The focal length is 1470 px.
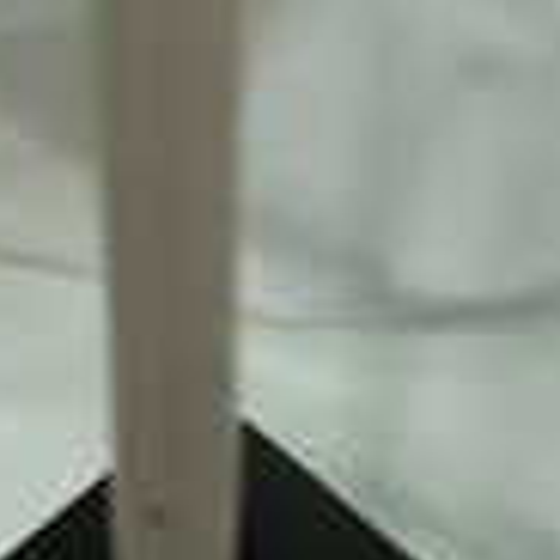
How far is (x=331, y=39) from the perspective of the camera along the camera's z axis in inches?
12.01

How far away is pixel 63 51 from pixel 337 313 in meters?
0.078

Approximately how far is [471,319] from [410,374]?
18mm

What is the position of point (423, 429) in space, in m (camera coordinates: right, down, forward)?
(0.030, 0.031, 0.312)

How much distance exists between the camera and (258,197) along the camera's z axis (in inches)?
11.83

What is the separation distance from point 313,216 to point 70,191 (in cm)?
5.0

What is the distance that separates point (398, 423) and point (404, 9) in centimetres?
8.7

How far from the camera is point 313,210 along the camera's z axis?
0.994 ft

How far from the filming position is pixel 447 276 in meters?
0.312

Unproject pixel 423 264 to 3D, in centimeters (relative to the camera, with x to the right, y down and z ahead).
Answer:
(3.0, -0.3, 31.0)

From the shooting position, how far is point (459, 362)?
1.032ft

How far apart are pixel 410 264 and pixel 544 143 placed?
40mm

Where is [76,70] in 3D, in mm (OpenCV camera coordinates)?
(-42, -43, 296)

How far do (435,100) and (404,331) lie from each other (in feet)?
0.161

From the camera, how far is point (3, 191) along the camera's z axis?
0.951ft

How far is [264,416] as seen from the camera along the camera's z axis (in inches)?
11.94

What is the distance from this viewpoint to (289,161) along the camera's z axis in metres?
0.301

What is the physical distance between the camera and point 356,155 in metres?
0.305
